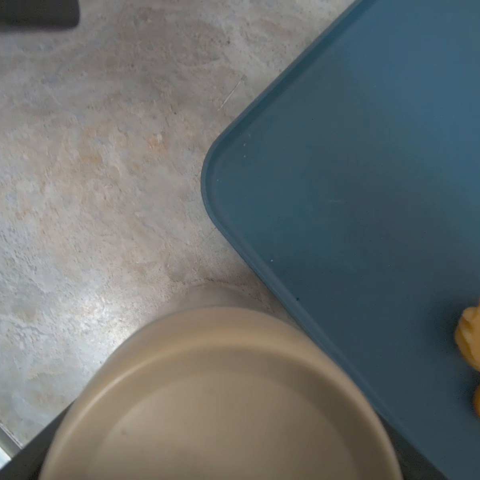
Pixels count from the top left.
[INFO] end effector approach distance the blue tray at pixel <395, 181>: 10.9 centimetres.
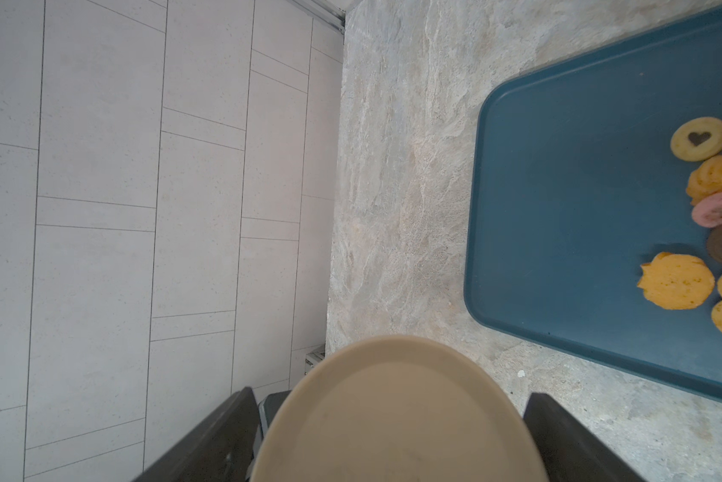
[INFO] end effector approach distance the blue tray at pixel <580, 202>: 21.1 centimetres.
